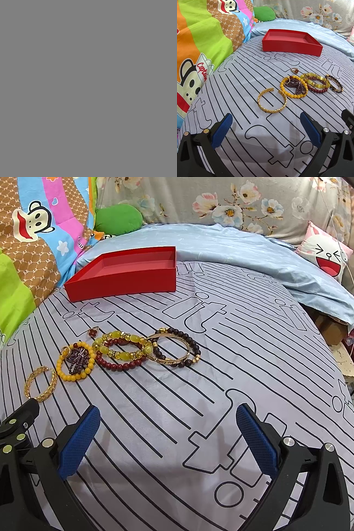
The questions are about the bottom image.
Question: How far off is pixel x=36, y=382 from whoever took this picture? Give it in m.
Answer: Approximately 0.174 m.

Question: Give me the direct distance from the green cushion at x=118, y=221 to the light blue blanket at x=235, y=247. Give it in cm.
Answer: Roughly 79.0 cm.

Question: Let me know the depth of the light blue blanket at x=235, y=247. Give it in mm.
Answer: Close to 530 mm.

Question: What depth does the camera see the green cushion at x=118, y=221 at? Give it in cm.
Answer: It's 78.9 cm away.

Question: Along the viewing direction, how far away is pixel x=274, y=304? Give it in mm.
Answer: 296 mm.

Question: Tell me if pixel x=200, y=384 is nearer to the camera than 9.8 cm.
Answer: No.

